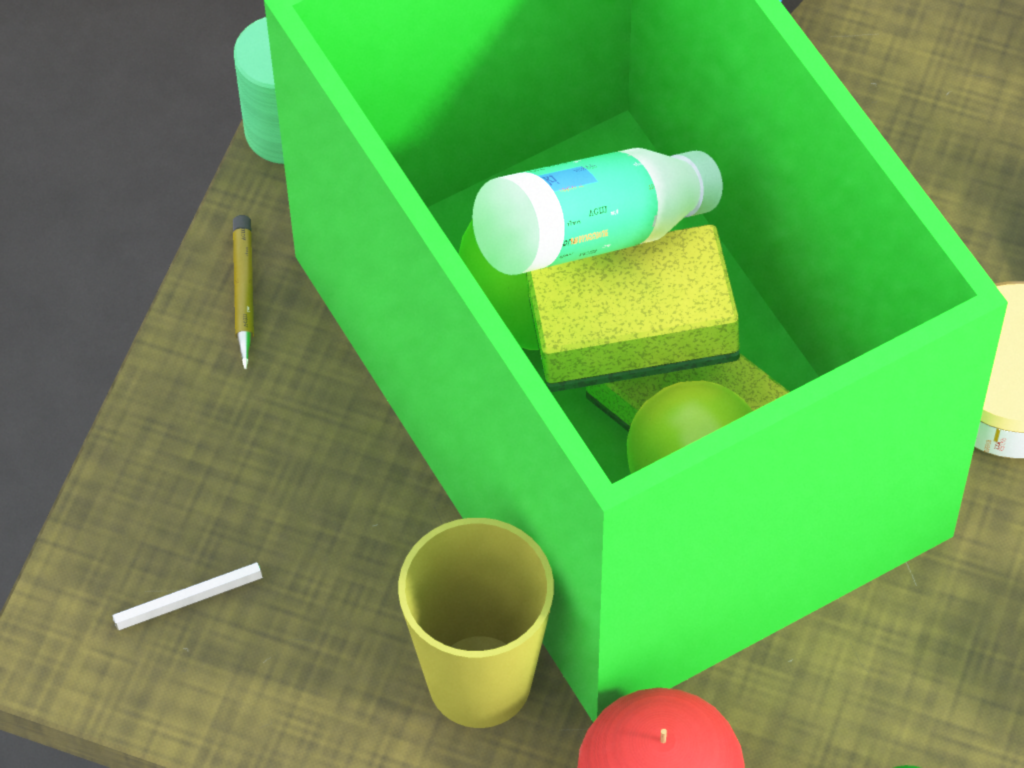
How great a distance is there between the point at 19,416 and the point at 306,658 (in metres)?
1.09

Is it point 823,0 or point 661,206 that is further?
point 823,0

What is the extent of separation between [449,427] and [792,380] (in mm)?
195

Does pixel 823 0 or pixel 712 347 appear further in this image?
pixel 823 0

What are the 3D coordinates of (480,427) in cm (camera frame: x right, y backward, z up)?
(-1.4, -150.0, -2.0)

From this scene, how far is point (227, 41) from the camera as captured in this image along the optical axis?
9.206 feet

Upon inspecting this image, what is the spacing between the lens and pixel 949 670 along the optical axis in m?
1.58

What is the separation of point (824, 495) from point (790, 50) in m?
0.20

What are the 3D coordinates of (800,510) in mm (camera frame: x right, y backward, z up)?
(128, -1482, -56)

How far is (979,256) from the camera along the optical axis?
5.541 ft

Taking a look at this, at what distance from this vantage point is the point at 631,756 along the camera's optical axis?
148.2cm

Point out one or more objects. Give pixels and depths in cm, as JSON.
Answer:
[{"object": "sponge", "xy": [635, 311], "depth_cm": 154.8}]

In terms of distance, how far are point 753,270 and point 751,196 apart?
5.8cm

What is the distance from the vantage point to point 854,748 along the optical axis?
5.107 ft

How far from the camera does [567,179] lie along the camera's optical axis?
59.52 inches

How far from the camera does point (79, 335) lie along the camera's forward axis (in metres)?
2.67

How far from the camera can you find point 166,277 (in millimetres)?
1688

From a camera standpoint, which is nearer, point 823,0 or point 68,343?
point 823,0
